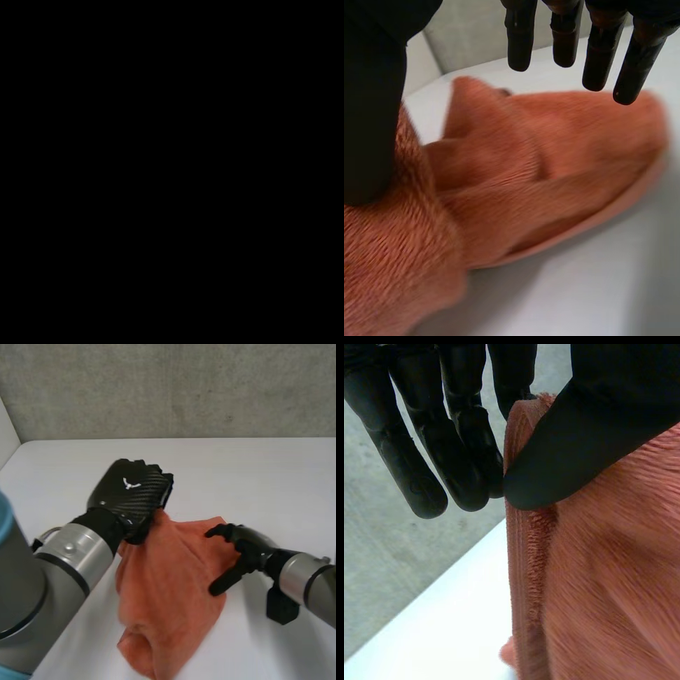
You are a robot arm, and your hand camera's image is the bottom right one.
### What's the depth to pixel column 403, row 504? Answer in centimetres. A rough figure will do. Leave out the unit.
69

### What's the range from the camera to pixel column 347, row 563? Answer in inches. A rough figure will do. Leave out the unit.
24

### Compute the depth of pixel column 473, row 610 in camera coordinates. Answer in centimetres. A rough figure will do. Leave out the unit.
47

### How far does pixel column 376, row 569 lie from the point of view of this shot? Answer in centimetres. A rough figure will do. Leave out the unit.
64

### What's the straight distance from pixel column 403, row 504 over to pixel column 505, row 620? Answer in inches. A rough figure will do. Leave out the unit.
17

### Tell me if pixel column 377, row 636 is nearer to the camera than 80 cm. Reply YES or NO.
YES.

